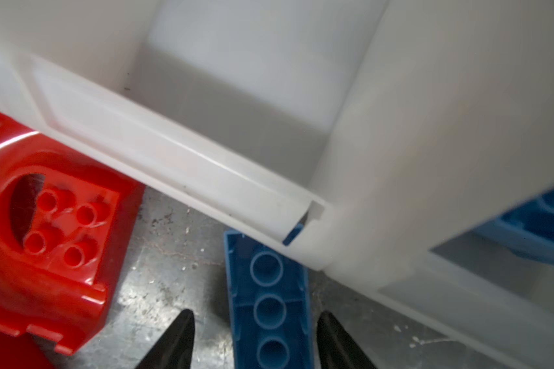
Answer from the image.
Input: In which lateral direction, left or right, does the containers at column 195, row 162 sit relative to the gripper?
Output: left
Input: Give the vertical distance between the gripper's pointing direction and the containers at column 195, row 162 in the hand-mounted camera view. (Unit: cm)
Output: up by 6.6 centimeters
